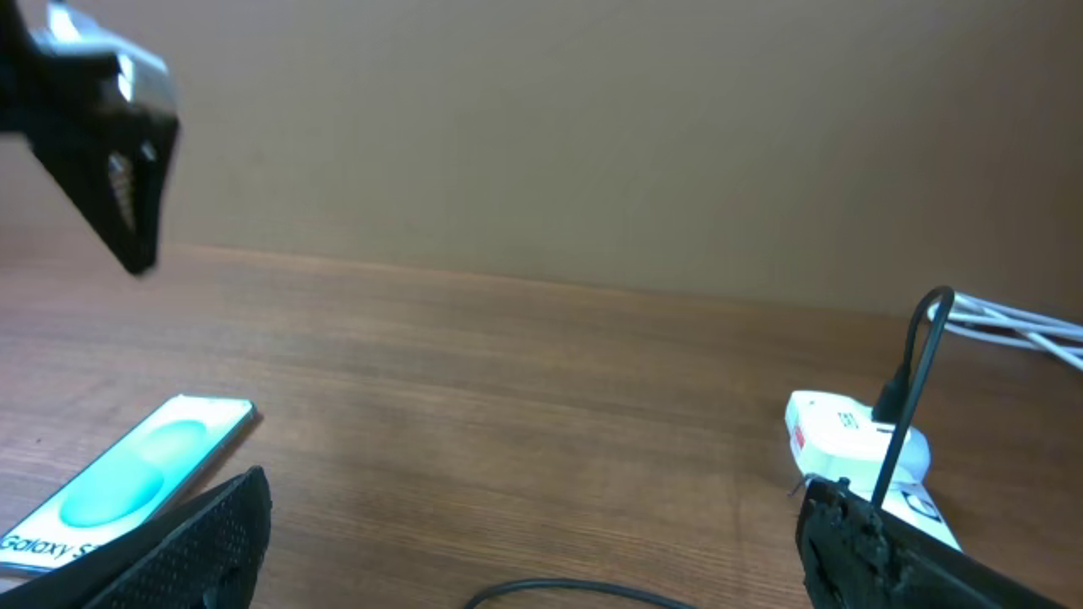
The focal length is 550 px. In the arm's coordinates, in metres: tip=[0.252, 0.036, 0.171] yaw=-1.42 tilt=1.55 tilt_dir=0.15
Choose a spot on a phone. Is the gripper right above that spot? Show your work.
Phone: at (148, 466)
Going straight down, the gripper lands: below the picture
Error right in the picture ≈ -0.237 m
Error up in the picture ≈ 0.188 m
Picture right, in the arm's axes = (cos(yaw), sin(yaw)) = (cos(-1.42), sin(-1.42)) = (0.150, -0.989)
Picture up, in the arm's axes = (-sin(yaw), cos(yaw)) = (0.989, 0.150)
Move = error right × picture right + error up × picture up = -0.237 × (0.150, -0.989) + 0.188 × (0.989, 0.150) = (0.150, 0.263) m
Target = tip + move = (0.252, 0.036) + (0.150, 0.263) = (0.402, 0.299) m
Length of the move = √(0.150² + 0.263²) = 0.303 m
Lined up (within 0.02 m)? 0.303 ≥ 0.02, so no
